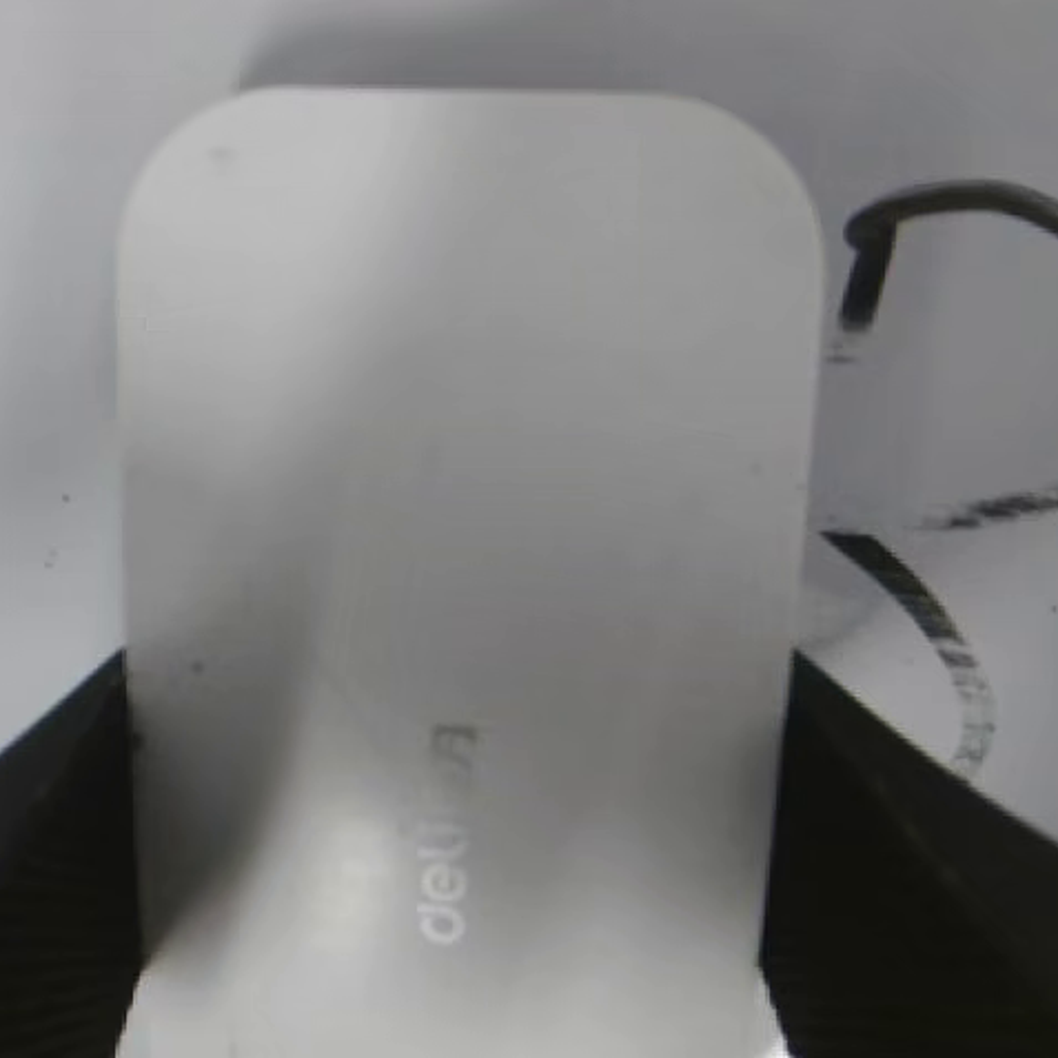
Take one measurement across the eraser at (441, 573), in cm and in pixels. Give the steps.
Physical size ≈ 6.0 cm
Edge pixels: (127, 573), (797, 573)
Size in pixels = 797 - 127 = 670 px
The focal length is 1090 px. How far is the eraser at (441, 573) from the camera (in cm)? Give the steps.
Depth = focal length · physical size / size in pixels = 1090 · 6.0 / 670 = 9.8 cm
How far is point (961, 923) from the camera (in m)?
0.07
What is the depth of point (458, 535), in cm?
9.6
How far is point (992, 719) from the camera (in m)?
0.14
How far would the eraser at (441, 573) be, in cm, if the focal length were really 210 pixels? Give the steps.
Depth = focal length · physical size / size in pixels = 210 · 6.0 / 670 = 1.9 cm
